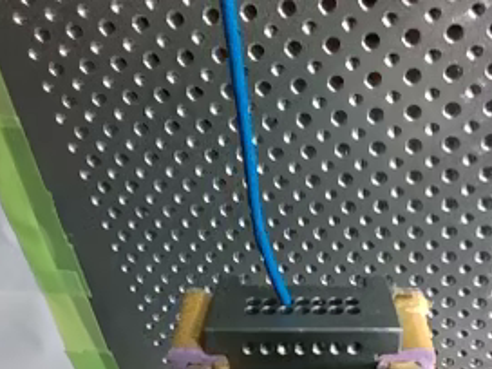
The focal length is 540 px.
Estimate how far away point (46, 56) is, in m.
0.31
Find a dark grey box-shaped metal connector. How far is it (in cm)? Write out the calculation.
Position in the image: (328, 333)
Endpoints: (205, 326), (398, 324)
Size in the image = √((398 - 205)² + (326 - 324)²) = 193 px
Actual size ≈ 4.1 cm
Distance from the camera = focal length × actual size / size in the image = 540 × 4.1 / 193 = 11.5 cm
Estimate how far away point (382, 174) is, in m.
0.33
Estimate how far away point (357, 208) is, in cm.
33.9
